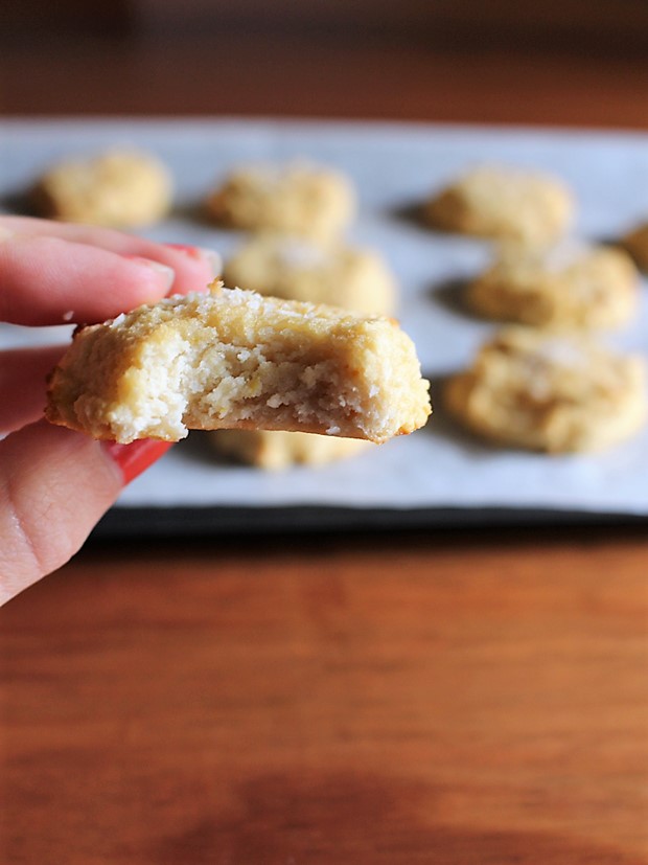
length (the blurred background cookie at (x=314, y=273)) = 2in
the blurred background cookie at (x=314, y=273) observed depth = 19in
